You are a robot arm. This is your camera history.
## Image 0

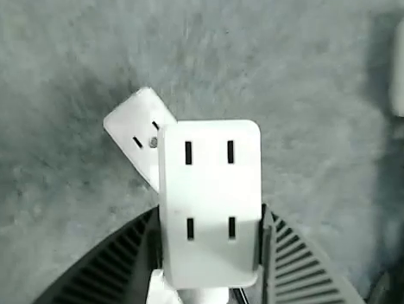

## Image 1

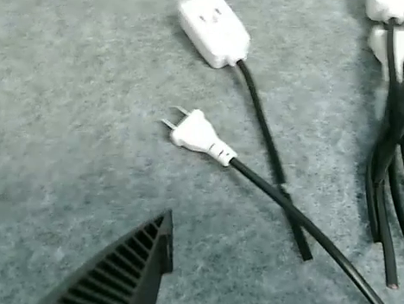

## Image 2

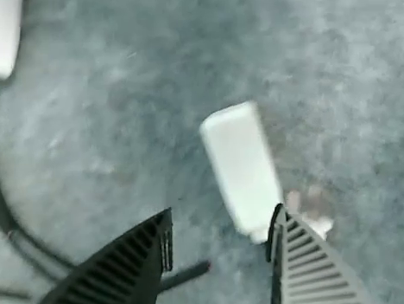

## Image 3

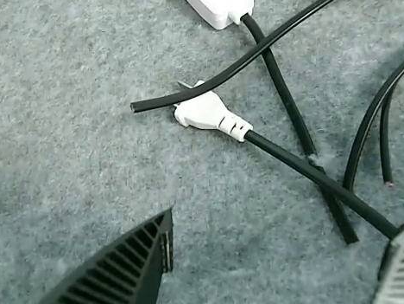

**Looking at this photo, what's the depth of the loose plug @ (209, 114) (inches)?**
7.7

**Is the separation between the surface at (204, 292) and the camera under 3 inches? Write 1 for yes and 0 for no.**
0

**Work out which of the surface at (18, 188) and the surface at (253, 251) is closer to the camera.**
surface at (253, 251)

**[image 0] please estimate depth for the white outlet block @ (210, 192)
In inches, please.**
4.7

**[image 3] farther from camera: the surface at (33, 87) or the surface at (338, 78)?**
surface at (33, 87)

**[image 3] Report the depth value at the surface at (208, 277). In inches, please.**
6.8

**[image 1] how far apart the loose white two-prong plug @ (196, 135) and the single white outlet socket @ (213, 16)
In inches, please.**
3.3

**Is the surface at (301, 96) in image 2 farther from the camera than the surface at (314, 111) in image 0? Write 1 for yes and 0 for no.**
0

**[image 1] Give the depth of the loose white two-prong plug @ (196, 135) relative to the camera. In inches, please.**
9.1

